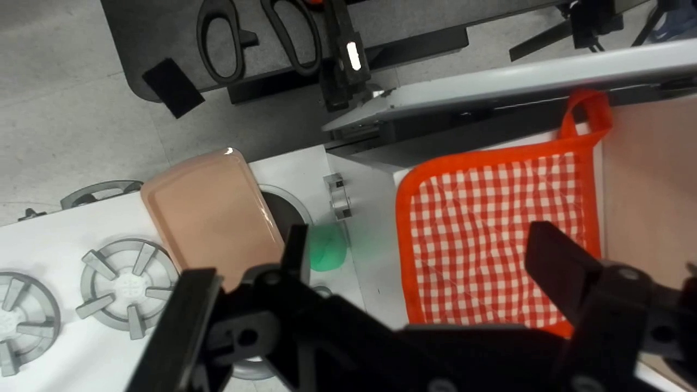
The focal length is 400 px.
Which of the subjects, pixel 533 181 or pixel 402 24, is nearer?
pixel 533 181

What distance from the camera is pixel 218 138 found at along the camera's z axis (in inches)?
38.71

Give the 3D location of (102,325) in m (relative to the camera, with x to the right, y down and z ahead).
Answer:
(-0.347, 0.185, 0.566)

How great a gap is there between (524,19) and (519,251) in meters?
1.080

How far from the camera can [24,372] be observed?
564 mm

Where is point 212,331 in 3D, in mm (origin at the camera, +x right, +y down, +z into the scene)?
(-32, 33, 95)

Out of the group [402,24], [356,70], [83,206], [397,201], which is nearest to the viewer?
[397,201]

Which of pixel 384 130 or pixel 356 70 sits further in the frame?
pixel 384 130

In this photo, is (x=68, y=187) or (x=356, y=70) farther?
(x=68, y=187)

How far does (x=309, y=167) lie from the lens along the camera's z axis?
0.571 meters

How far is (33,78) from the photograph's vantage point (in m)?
0.926

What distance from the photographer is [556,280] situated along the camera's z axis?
132mm

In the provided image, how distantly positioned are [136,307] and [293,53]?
445 millimetres

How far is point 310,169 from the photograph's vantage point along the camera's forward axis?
571 millimetres

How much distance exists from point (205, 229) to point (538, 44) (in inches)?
19.15

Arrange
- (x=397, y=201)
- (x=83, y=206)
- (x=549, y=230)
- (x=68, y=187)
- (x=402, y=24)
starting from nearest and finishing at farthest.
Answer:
(x=549, y=230) < (x=397, y=201) < (x=402, y=24) < (x=83, y=206) < (x=68, y=187)

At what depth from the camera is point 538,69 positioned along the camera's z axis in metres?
0.157

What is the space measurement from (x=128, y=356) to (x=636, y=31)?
1.343 metres

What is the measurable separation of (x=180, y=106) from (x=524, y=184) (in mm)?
242

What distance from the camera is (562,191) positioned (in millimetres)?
206

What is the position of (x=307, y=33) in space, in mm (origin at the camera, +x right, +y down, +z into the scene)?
(-30, -124, 305)

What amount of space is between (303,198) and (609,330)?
507mm

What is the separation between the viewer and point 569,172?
20.4cm
